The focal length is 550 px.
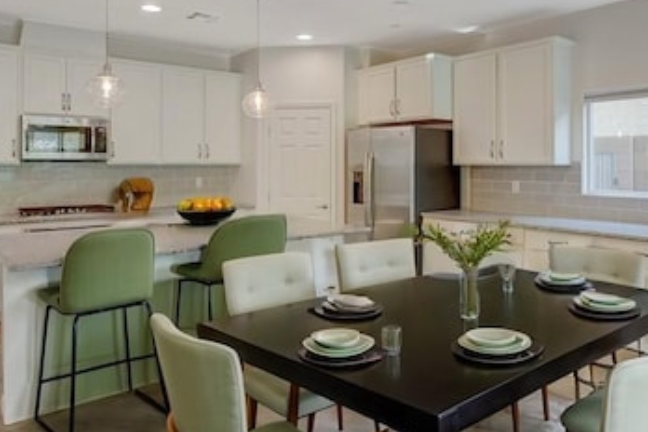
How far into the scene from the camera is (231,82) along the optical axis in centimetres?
614

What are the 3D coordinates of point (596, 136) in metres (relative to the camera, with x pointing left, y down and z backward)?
(-2.31, -0.68, -4.57)

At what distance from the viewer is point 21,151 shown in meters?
4.90

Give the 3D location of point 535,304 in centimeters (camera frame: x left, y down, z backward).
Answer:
(-91, 37, -241)

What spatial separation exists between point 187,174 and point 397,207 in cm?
253

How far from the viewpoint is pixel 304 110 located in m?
5.81

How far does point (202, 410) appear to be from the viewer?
4.94ft

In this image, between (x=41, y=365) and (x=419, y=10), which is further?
(x=419, y=10)

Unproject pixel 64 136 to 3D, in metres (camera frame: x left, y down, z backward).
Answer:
(2.44, -0.76, -5.14)

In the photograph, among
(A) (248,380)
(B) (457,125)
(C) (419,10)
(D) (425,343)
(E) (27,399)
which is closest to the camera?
(D) (425,343)

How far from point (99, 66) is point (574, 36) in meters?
4.37

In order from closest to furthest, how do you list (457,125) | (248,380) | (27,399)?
1. (248,380)
2. (27,399)
3. (457,125)

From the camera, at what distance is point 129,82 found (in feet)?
17.8

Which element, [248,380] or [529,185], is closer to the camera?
[248,380]

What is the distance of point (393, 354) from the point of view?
1819 millimetres

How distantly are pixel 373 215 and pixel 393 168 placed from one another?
0.51m

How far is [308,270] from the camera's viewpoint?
2716 millimetres

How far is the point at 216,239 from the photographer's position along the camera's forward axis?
3092 millimetres

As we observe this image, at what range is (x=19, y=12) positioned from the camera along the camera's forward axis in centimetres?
457

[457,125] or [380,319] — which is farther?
[457,125]

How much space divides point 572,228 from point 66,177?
4.65 meters

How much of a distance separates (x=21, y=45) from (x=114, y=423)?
3551mm

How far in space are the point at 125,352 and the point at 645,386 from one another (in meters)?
2.84
